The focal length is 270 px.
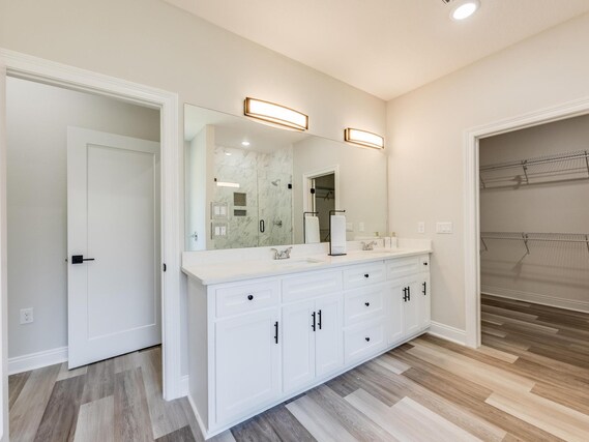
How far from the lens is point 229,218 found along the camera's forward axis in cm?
211

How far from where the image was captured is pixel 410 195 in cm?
294

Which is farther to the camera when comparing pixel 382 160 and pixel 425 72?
pixel 382 160

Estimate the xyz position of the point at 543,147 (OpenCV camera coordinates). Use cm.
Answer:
(327, -96, 343)

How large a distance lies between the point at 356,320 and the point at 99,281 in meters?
2.17

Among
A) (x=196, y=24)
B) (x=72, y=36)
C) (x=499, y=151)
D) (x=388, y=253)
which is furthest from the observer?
(x=499, y=151)

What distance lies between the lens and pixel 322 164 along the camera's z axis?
2638 mm

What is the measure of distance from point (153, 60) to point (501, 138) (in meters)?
4.38

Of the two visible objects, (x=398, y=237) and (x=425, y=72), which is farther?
(x=398, y=237)

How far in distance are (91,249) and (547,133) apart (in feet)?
17.2

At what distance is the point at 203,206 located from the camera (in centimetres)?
199

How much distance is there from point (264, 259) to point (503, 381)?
1.97 metres

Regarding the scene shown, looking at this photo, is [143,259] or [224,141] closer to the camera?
[224,141]

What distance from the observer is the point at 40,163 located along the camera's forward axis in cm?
233

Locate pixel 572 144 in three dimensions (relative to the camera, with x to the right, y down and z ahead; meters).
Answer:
(3.41, -0.94, 3.19)

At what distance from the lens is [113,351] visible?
8.03ft

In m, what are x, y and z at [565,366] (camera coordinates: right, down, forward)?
(2.14, 1.15, 2.06)

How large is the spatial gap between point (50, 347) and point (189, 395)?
1.39 m

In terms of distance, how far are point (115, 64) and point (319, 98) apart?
1610 mm

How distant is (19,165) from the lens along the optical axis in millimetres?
2250

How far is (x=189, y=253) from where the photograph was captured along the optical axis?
6.27ft

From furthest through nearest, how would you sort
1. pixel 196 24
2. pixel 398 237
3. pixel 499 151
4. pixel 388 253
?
pixel 499 151
pixel 398 237
pixel 388 253
pixel 196 24

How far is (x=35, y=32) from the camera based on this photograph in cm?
151
